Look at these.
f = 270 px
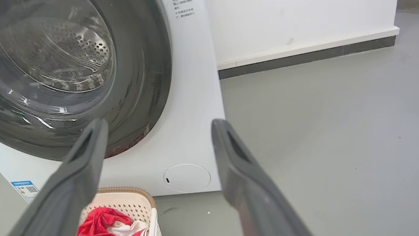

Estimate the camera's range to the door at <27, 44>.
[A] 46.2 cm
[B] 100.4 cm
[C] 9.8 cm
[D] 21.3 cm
A
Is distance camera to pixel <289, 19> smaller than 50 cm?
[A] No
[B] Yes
A
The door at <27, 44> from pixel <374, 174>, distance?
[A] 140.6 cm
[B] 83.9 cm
B
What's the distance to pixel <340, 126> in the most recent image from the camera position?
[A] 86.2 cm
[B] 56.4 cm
A
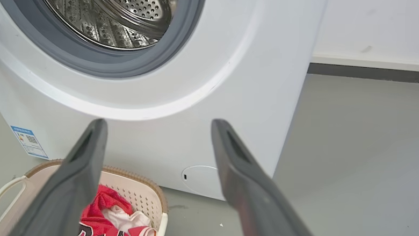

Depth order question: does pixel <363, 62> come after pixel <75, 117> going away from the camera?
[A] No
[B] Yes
B
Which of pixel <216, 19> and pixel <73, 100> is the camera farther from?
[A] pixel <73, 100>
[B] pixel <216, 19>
A
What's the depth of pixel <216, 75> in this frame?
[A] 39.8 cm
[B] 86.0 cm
A
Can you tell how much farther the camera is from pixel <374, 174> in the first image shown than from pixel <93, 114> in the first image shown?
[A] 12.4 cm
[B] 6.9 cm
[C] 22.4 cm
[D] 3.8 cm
C
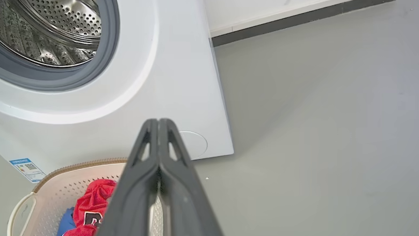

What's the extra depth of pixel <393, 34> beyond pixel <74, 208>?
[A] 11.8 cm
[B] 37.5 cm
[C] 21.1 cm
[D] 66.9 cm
B
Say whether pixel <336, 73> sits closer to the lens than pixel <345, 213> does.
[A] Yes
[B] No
B
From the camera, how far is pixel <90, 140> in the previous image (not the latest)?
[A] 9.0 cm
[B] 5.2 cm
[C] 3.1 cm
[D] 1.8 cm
A
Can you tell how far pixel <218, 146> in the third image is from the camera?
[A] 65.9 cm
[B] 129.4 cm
A
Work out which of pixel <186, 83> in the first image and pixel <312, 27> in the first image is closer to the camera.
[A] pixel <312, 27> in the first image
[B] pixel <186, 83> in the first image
B
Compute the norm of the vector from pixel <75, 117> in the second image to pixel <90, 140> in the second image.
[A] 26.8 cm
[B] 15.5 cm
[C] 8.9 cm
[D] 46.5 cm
D
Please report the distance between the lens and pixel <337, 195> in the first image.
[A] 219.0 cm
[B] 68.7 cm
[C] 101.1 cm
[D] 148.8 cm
B
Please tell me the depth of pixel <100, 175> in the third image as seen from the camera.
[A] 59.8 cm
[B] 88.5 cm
A
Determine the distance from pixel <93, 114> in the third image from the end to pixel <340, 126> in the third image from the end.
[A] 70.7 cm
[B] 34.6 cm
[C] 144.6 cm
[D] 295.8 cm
A
